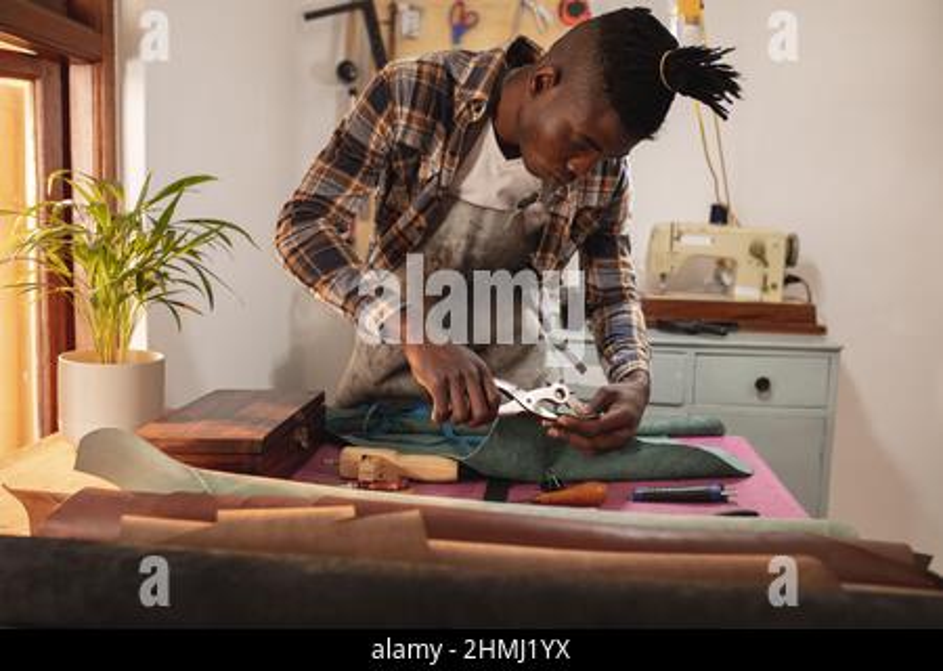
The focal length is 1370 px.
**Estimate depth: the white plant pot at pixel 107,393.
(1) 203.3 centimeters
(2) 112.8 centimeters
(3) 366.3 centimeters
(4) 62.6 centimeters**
1

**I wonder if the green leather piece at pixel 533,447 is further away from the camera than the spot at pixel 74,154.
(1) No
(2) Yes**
1

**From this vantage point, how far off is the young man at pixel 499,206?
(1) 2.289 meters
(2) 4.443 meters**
1

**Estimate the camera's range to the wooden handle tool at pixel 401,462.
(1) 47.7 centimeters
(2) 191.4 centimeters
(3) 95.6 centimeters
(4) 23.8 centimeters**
2

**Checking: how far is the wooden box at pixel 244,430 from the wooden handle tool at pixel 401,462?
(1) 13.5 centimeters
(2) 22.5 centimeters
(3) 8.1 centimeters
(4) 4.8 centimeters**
2

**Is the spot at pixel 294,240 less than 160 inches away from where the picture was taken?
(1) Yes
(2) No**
1

